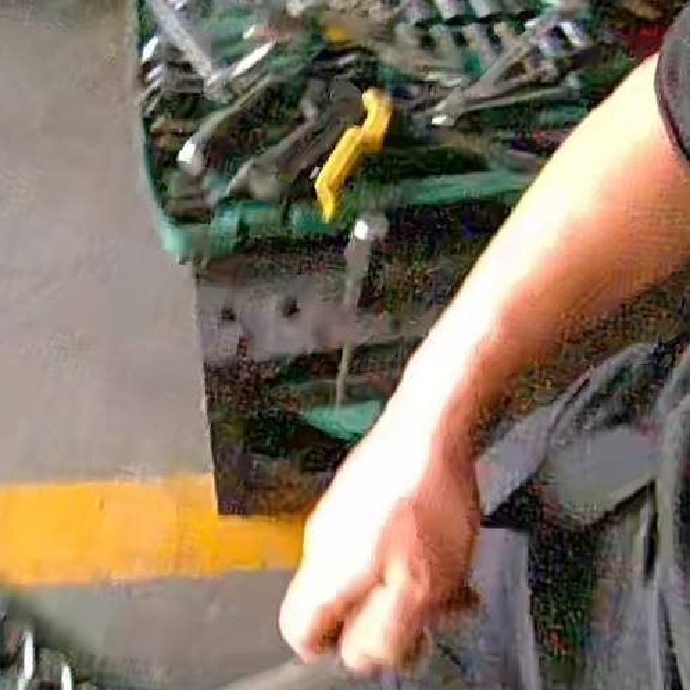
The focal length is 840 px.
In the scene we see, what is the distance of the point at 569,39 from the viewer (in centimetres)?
72.3

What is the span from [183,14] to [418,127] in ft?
0.79

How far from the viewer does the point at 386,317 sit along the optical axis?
0.68 metres

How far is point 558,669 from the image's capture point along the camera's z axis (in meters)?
0.43

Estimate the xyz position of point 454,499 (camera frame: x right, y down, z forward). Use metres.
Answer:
(0.049, 0.064, 0.397)

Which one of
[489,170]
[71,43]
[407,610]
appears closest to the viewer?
[407,610]

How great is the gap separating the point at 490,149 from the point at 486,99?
49 millimetres

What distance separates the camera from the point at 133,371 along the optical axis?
1399mm

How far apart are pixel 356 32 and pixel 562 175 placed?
35.0cm

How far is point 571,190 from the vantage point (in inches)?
16.06

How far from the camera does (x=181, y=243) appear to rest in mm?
617

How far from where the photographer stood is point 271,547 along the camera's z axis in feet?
4.27

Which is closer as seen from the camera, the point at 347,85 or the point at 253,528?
the point at 347,85

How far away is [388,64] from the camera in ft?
2.26

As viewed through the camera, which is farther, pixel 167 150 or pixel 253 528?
pixel 253 528

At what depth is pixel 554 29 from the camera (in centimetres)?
72.5

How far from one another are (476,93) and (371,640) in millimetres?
441

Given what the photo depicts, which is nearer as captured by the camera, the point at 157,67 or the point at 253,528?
the point at 157,67

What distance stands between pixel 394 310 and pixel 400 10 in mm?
278

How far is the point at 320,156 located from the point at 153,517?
778 mm

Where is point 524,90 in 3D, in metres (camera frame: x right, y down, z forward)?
(0.151, -0.212, 0.673)

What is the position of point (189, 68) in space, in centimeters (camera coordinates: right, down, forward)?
(-13.2, -23.3, 67.9)

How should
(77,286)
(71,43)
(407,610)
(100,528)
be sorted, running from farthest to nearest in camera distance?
(71,43) → (77,286) → (100,528) → (407,610)
